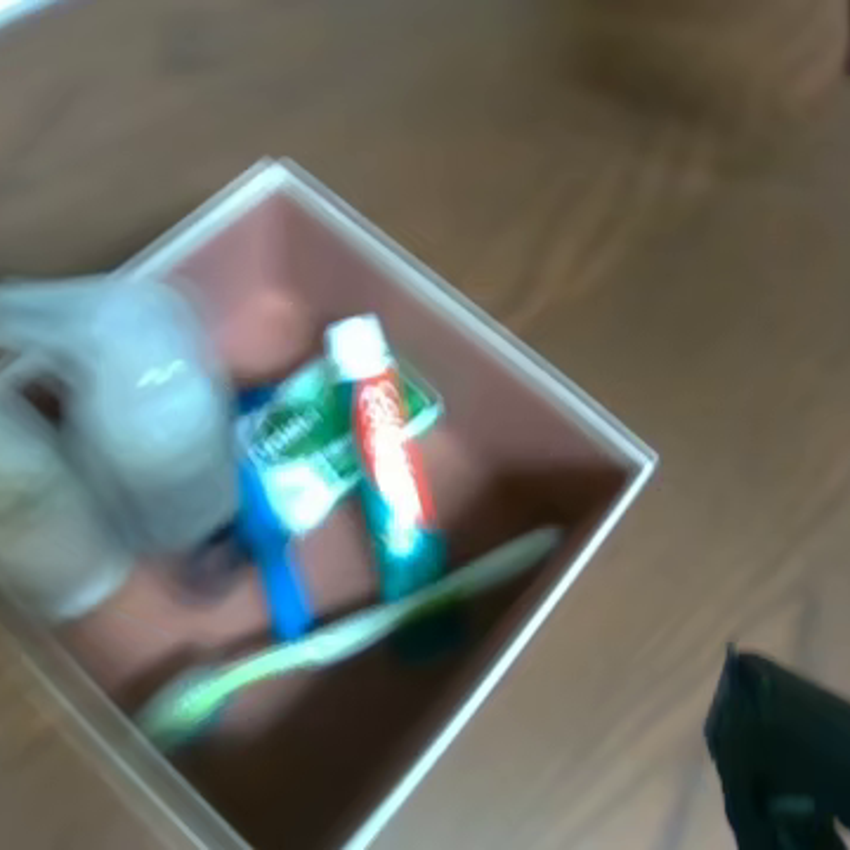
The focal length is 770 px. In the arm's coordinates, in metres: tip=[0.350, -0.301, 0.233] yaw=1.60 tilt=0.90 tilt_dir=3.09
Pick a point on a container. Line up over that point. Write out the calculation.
Container: pixel (301, 775)
Going straight down, the gripper lands at: (270, 755)
Error right in the picture: about 0.012 m
Error up in the picture: about -0.007 m
Picture right, in the arm's axes = (cos(yaw), sin(yaw)) = (cos(1.60), sin(1.60)) = (-0.029, 1.000)
Picture up, in the arm's axes = (-sin(yaw), cos(yaw)) = (-1.000, -0.029)
Move = error right * picture right + error up * picture up = 0.012 * (-0.029, 1.000) + (-0.007) * (-1.000, -0.029) = (0.007, 0.012) m
Target = tip + move = (0.350, -0.301) + (0.007, 0.012) = (0.357, -0.289) m
Length of the move = sqrt(0.007^2 + 0.012^2) = 0.014 m
Already lined up (within 0.02 m)? 0.014 < 0.02, so yes
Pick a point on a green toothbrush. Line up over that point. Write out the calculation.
Green toothbrush: pixel (178, 711)
Going straight down, the gripper lands at: (270, 755)
Error right in the picture: about -0.037 m
Error up in the picture: about 0.014 m
Picture right, in the arm's axes = (cos(yaw), sin(yaw)) = (cos(1.60), sin(1.60)) = (-0.029, 1.000)
Picture up, in the arm's axes = (-sin(yaw), cos(yaw)) = (-1.000, -0.029)
Move = error right * picture right + error up * picture up = -0.037 * (-0.029, 1.000) + 0.014 * (-1.000, -0.029) = (-0.013, -0.037) m
Target = tip + move = (0.350, -0.301) + (-0.013, -0.037) = (0.337, -0.338) m
Length of the move = sqrt((-0.013)^2 + (-0.037)^2) = 0.039 m
Already lined up (within 0.02 m)? 0.039 >= 0.02, so no
